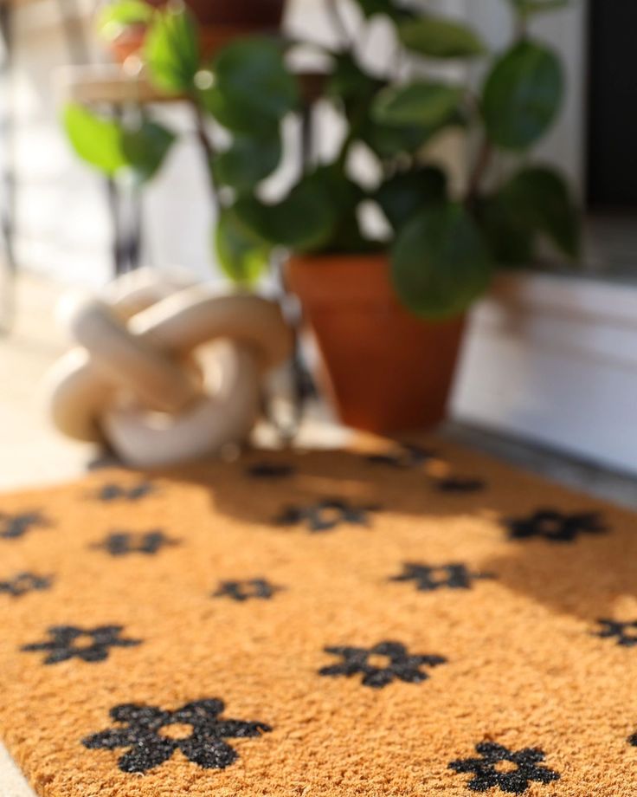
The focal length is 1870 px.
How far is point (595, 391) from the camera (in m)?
1.413
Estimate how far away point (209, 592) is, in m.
1.136
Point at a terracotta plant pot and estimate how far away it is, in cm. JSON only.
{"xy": [374, 345], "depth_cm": 145.5}
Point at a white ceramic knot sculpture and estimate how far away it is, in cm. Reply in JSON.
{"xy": [165, 369], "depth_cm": 137.1}
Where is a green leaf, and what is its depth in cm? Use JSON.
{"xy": [440, 262], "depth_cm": 135.8}
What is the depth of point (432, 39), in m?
1.361
